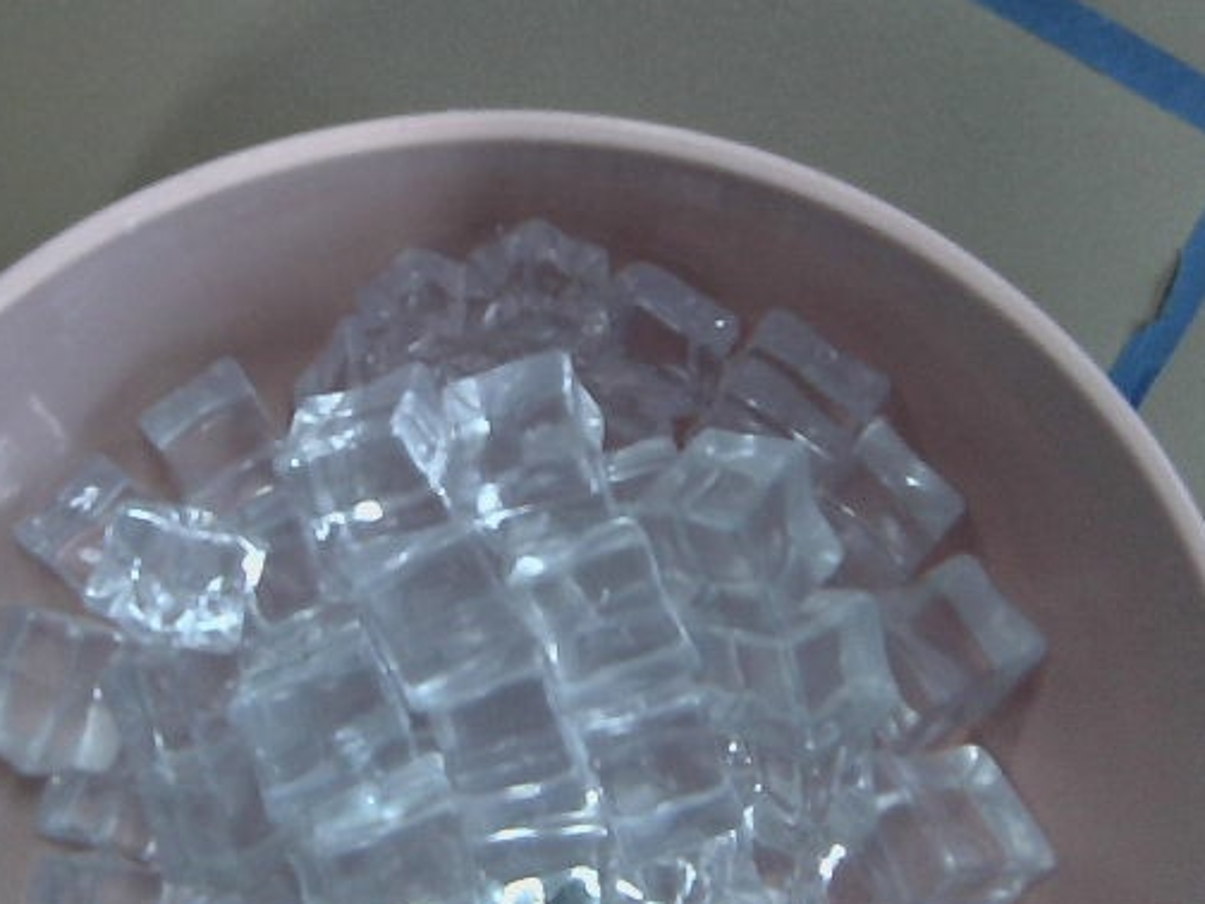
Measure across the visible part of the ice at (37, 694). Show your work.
True size ≈ 2.7 cm
Opposite edges: (37, 611), (37, 773)
Size in the image = 773 - 611 = 162 px
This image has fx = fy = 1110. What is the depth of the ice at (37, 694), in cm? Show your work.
Depth = focal length × true size / size in the image = 1110 × 2.7 / 162 = 18.5 cm
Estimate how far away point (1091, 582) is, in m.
0.159
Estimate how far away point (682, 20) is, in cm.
22.3
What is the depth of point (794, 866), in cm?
18.5
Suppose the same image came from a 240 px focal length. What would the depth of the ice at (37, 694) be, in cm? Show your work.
Depth = focal length × true size / size in the image = 240 × 2.7 / 162 = 4.0 cm
